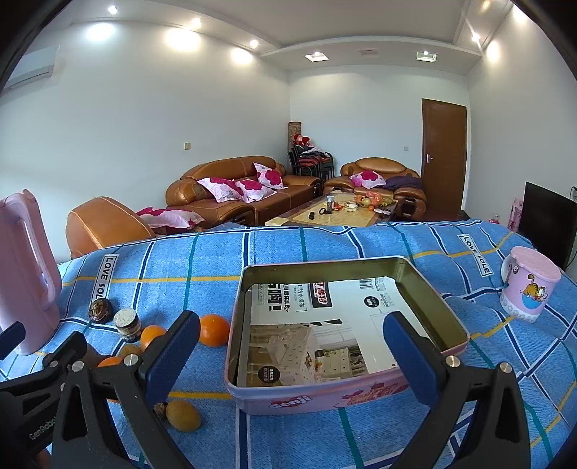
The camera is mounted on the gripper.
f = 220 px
[request] The spot at pixel [402, 176] nearer to the lens than the spot at pixel [172, 272]? Write 1 for yes and 0 for no.
[reply] 0
[request] Can you tell how far the spot at pixel [130, 109] is from the camera? Measure in metres. A rough figure will do.
[reply] approximately 1.5 metres
[request] what is distance of the spot at pixel [266, 112] to the camera
Measure in metres. A rough figure will do.
[reply] approximately 3.3 metres
[request] Find the depth of the spot at pixel [395, 179]. Measure in metres. A rough figure will do.
[reply] approximately 3.0 metres
